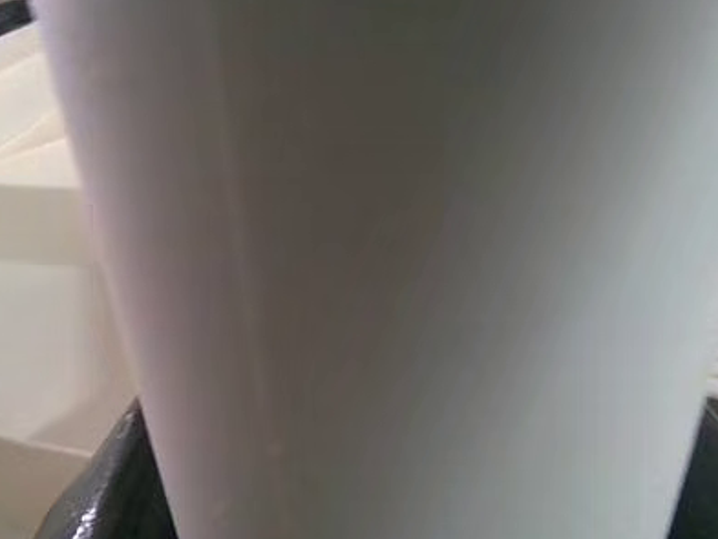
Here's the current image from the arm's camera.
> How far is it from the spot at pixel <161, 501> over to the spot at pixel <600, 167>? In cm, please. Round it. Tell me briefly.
Around 4 centimetres, point to point.
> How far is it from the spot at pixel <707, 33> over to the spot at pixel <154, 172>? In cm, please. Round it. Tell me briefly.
Around 4 centimetres, point to point.
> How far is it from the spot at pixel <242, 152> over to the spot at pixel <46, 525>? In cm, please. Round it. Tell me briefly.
Around 4 centimetres, point to point.
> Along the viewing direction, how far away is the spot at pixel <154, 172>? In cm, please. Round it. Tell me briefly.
Looks like 5 centimetres.
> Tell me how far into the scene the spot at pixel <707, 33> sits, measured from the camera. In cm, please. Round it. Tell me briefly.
Close to 5 centimetres.
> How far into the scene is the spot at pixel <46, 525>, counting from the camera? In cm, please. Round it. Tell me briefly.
It's roughly 6 centimetres from the lens.
